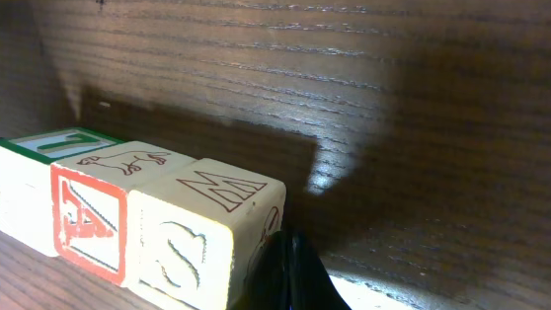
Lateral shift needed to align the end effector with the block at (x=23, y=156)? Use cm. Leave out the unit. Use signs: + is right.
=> -7.8
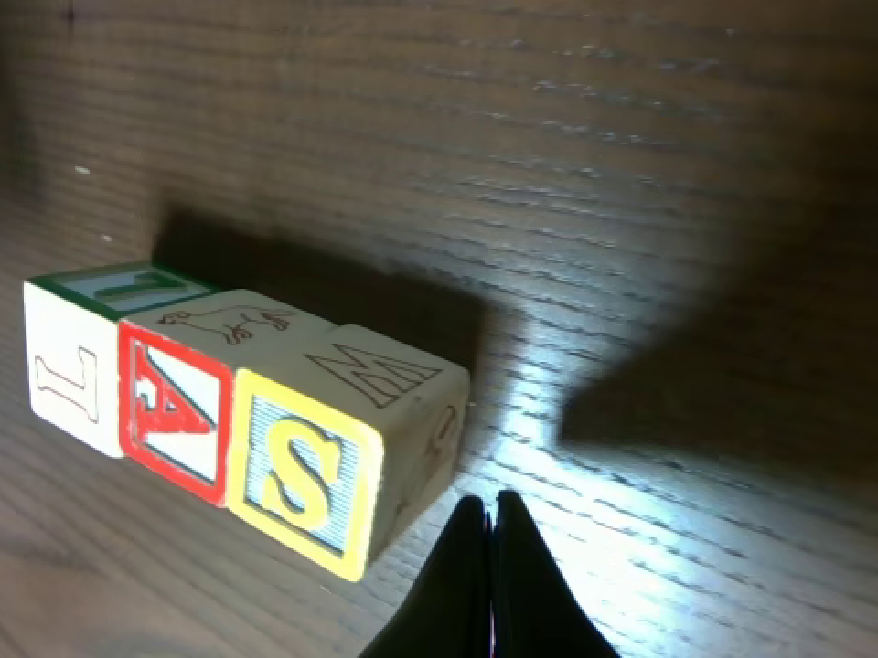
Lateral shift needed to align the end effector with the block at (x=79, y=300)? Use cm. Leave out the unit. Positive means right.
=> -7.6
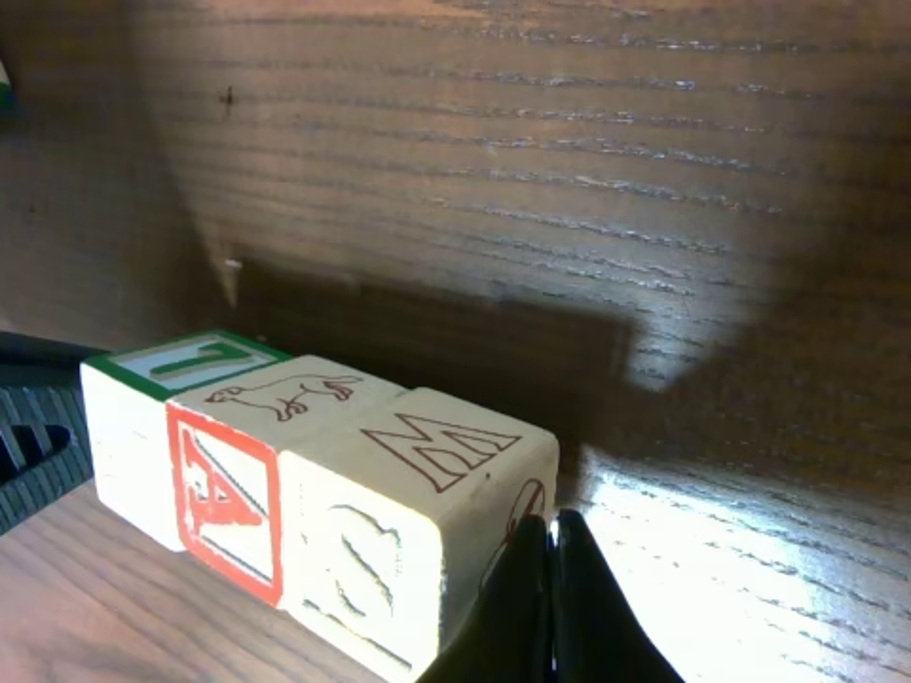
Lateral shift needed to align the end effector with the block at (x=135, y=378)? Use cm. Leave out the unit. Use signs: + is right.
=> -7.2
